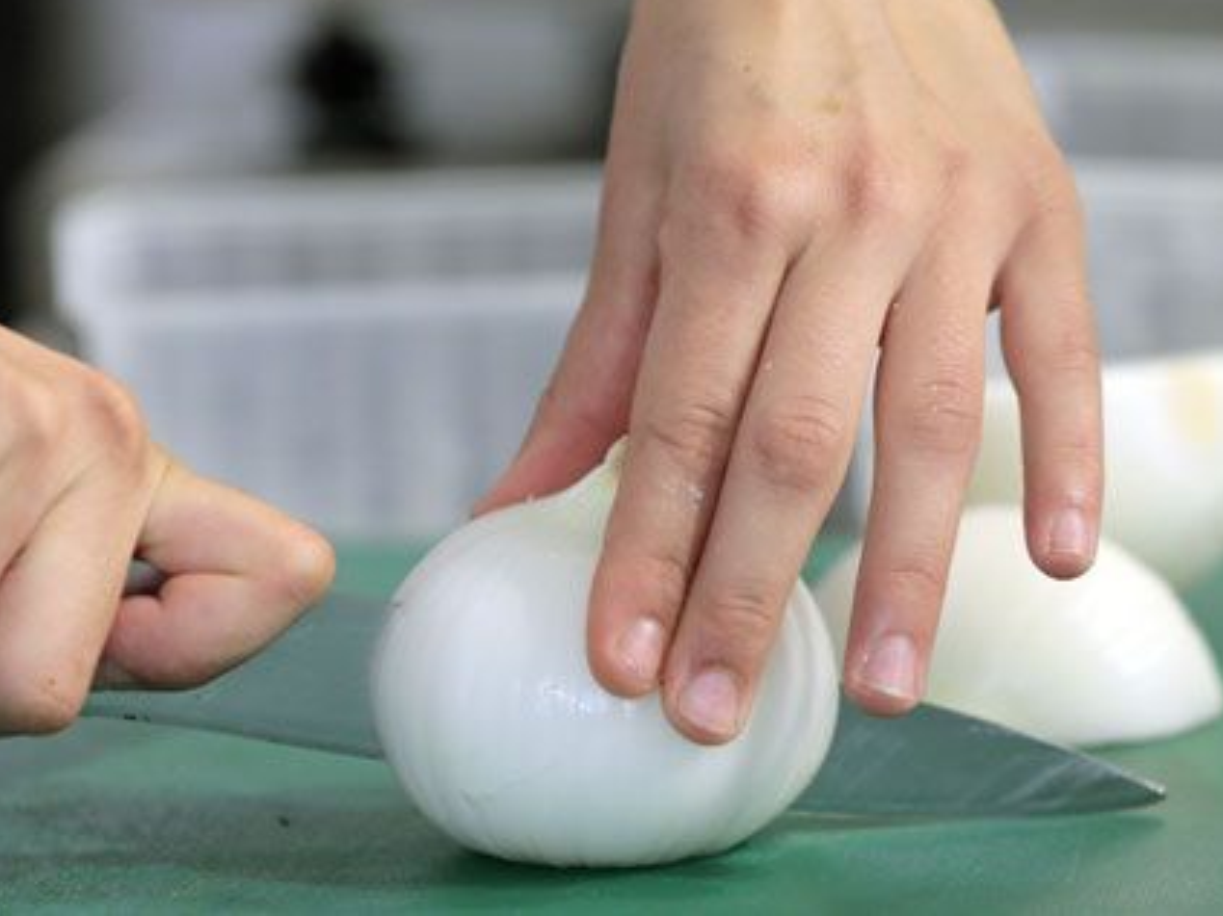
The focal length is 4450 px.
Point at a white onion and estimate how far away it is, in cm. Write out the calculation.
Pixel: (553, 718)
Edge pixels: (385, 631), (796, 793)
Size in pixels = √((796 - 385)² + (793 - 631)²) = 442 px
Actual size ≈ 7.9 cm
Depth = focal length × actual size / size in pixels = 4450 × 7.9 / 442 = 79.5 cm
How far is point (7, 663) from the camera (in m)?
0.766
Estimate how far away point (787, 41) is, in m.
0.845
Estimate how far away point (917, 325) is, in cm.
81.3
